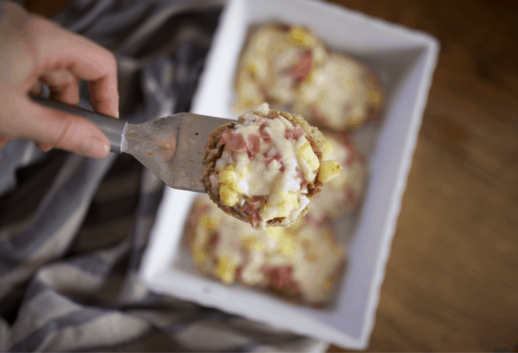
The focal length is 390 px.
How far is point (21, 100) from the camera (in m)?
0.283
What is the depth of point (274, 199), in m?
0.281
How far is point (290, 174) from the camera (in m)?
0.285
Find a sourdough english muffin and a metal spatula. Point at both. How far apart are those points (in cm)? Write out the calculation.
Sourdough english muffin: pixel (267, 167), depth ≈ 28.9 cm
Metal spatula: pixel (157, 143), depth ≈ 31.5 cm
Offset in the image plane ≈ 9.0 cm
Depth offset = 31.5 - 28.9 = 2.6 cm
Distance = sqrt(offset in the image plane^2 + depth offset^2) = sqrt(9.0^2 + 2.6^2) = 9.4 cm
